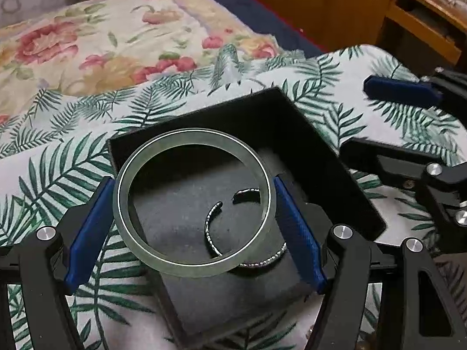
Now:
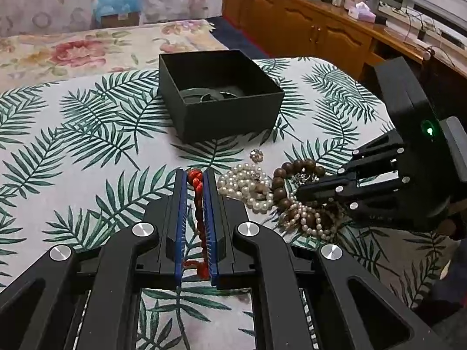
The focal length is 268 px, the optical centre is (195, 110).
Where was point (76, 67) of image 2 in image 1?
[43, 63]
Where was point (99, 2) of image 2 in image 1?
out of view
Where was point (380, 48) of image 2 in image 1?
[402, 0]
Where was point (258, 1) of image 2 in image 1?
out of view
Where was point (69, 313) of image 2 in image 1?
on the gripper
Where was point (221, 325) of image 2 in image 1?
out of view
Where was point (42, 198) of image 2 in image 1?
out of view
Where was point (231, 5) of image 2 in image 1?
out of view
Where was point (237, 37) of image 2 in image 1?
out of view
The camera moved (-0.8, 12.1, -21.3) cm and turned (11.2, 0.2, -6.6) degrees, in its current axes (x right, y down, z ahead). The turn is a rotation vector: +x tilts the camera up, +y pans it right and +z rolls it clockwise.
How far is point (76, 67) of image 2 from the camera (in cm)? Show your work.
In image 1: (43, 63)
Lens distortion: too large to triangulate
Estimated depth ≈ 103.4 cm
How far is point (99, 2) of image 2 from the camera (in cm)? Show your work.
In image 1: out of view, so can't triangulate
Estimated depth ≈ 191.8 cm
